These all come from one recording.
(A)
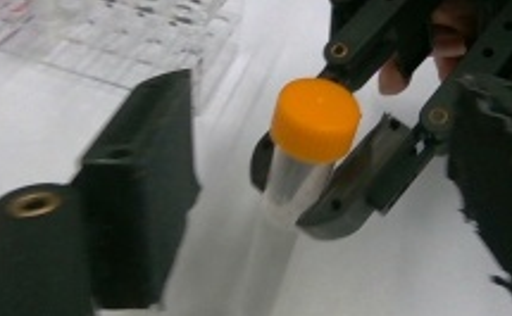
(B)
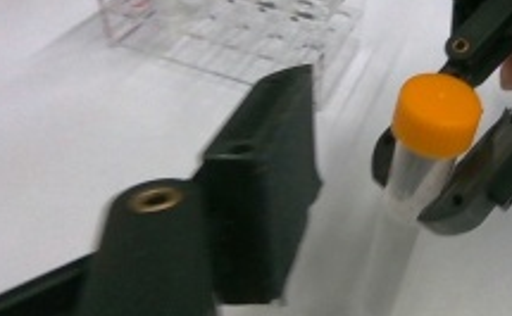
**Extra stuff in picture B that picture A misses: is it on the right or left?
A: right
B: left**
B

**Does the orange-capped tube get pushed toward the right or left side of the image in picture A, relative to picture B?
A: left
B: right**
A

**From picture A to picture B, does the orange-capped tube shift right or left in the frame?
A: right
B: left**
A

